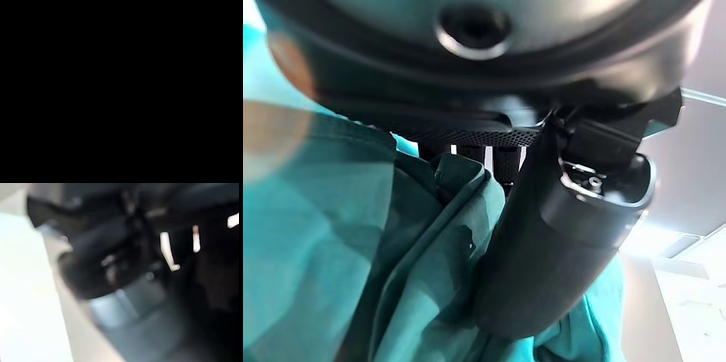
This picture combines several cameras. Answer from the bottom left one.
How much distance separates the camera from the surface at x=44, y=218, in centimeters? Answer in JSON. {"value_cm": 7.1}
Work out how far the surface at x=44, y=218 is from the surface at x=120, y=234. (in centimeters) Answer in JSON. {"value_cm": 3.1}
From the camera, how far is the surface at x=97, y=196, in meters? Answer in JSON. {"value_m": 0.065}
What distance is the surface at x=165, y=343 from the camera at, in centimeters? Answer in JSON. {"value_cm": 7.4}
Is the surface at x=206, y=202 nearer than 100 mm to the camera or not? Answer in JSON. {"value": true}
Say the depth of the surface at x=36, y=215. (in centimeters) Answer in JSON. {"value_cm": 7.2}
